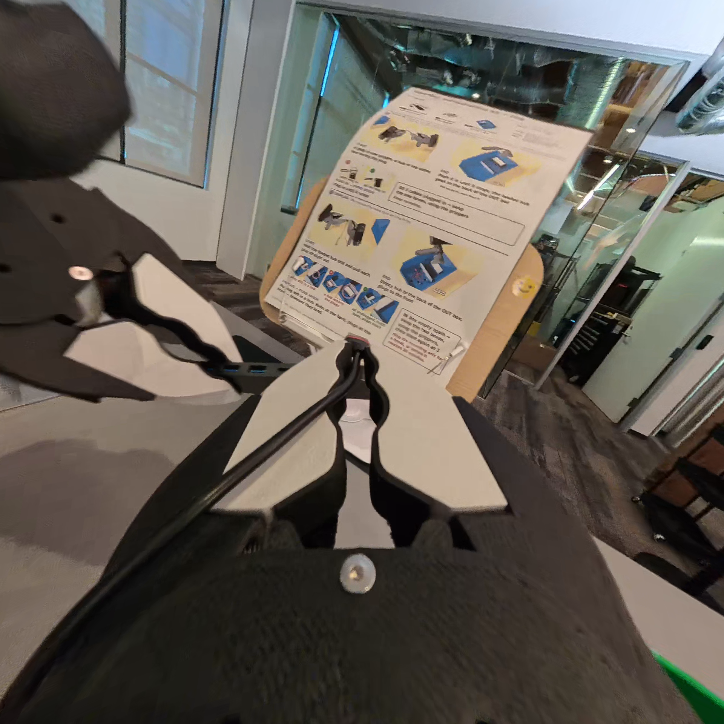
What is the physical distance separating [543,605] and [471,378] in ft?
1.082

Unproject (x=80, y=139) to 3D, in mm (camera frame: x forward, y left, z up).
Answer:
(74, 68, 54)

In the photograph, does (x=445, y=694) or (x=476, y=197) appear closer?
(x=445, y=694)

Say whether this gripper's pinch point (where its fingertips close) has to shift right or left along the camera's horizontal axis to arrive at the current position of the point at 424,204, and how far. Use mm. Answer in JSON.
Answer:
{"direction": "right", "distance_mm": 82}

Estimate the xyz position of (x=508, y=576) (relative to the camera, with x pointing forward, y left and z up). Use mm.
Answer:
(50, -24, -35)

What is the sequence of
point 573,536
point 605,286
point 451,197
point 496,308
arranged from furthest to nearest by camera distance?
1. point 605,286
2. point 451,197
3. point 496,308
4. point 573,536

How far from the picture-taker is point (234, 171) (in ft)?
9.974

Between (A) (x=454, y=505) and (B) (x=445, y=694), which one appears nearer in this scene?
(B) (x=445, y=694)

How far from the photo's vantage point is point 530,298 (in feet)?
1.144

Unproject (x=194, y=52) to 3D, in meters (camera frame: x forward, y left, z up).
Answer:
(2.458, 1.360, 2.507)

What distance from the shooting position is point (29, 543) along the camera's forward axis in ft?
0.760

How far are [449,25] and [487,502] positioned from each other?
3.254 m

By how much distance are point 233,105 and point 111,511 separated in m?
3.696

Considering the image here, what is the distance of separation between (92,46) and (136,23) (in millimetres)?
3398

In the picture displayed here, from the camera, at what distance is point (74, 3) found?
1857mm

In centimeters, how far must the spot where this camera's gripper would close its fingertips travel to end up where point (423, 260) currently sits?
28.0

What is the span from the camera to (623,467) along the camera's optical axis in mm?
2500

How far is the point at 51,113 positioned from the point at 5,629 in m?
0.300

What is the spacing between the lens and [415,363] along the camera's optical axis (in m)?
0.376

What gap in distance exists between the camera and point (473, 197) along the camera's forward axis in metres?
0.376

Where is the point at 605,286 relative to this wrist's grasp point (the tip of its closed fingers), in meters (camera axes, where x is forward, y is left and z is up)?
(3.000, -2.517, 0.772)

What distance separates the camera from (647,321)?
3671mm

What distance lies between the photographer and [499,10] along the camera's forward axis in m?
1.987

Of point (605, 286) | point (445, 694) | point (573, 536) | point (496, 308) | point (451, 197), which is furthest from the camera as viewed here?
point (605, 286)

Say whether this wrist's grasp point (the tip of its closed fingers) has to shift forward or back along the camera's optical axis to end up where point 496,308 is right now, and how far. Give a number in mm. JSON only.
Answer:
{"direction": "forward", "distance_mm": 212}

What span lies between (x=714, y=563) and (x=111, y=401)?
7.086ft

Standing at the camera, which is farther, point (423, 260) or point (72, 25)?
point (423, 260)
